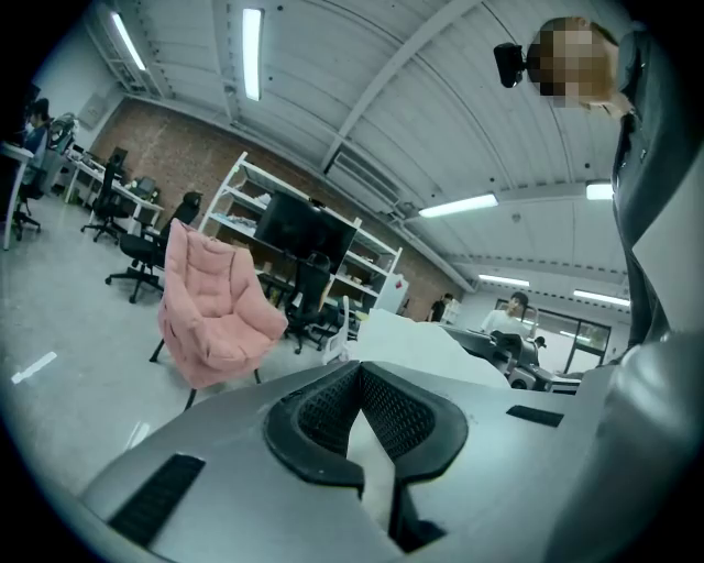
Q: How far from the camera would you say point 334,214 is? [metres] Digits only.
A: 2.309
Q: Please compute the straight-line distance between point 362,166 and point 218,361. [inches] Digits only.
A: 114.5
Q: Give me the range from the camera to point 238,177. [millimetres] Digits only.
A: 2309
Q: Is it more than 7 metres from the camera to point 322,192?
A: No.
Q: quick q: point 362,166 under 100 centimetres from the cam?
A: No.
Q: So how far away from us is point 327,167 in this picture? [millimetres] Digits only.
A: 2707
